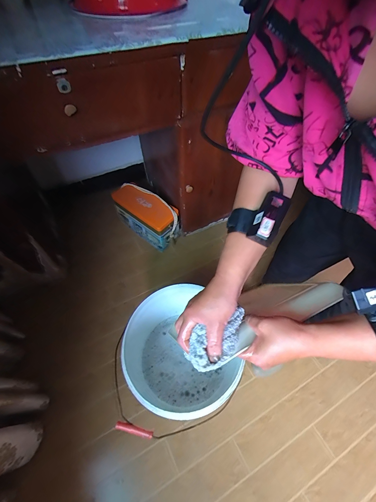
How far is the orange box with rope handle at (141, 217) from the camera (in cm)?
113.8
